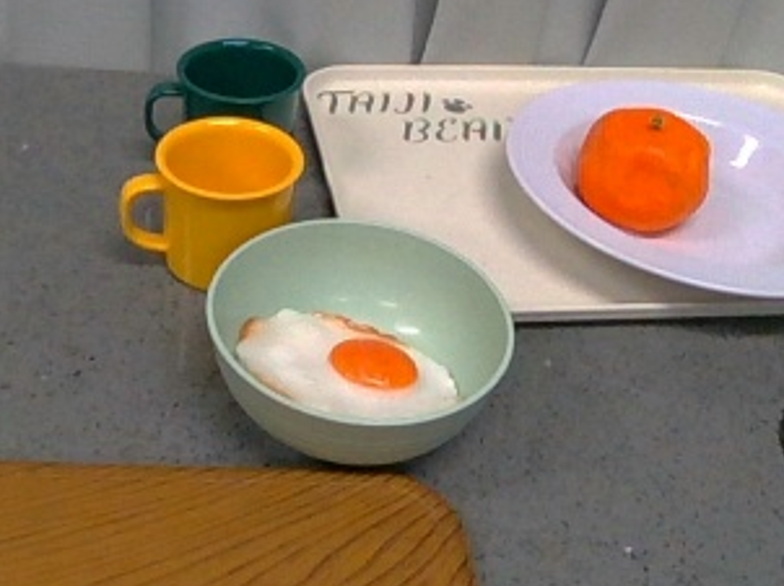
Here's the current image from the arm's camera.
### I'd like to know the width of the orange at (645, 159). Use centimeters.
7.1 cm

